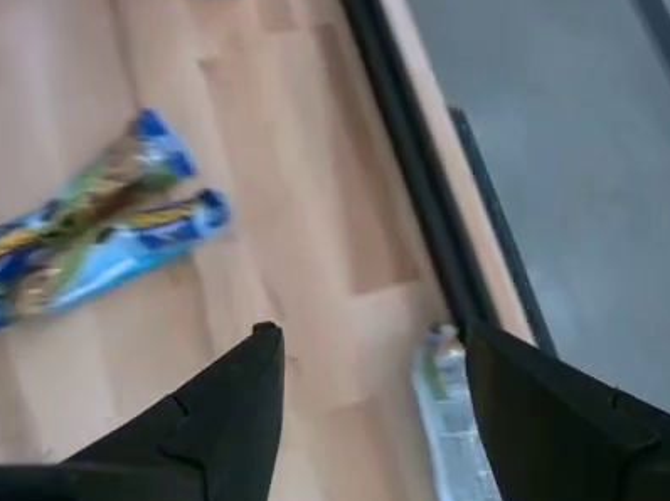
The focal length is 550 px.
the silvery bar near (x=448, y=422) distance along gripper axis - 0.134 m
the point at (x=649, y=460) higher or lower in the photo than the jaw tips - Lower
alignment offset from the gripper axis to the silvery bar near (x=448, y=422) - Right: 0.047 m / down: 0.118 m
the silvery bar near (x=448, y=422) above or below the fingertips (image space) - Below
